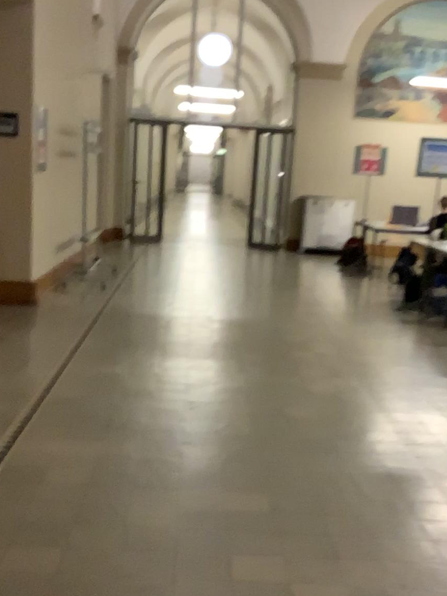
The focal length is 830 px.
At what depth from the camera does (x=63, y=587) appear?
264 centimetres

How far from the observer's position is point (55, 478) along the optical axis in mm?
3537

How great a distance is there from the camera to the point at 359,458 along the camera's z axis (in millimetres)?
4048

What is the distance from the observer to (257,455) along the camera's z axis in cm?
401

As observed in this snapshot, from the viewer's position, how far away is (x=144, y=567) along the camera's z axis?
2812 millimetres

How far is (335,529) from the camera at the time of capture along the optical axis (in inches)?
127

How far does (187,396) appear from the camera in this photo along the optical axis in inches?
191

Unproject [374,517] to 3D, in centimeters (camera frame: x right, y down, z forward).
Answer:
(62, 90, 337)

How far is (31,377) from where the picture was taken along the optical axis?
498cm

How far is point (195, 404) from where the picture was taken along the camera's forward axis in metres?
4.72
